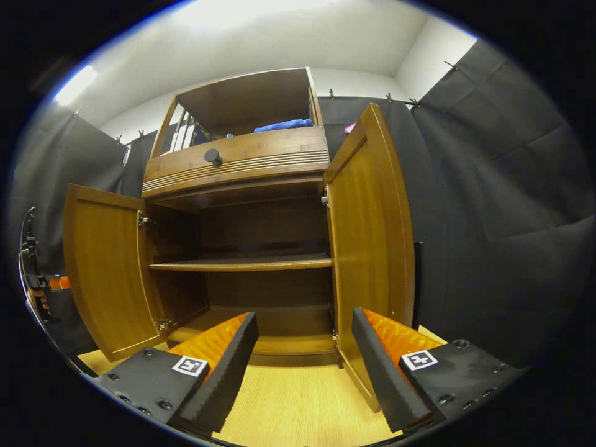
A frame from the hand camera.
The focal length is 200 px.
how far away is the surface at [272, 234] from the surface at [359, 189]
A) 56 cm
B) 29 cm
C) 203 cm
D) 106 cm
A
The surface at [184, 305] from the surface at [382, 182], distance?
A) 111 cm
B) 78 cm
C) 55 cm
B
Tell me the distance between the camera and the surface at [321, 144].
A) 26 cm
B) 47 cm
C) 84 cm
B
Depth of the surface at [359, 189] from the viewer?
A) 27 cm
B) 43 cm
A
